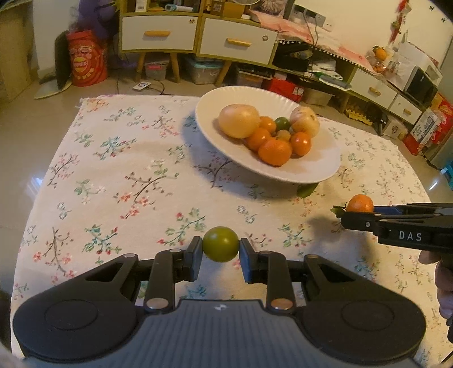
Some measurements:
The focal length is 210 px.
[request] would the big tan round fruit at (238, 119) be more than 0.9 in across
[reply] yes
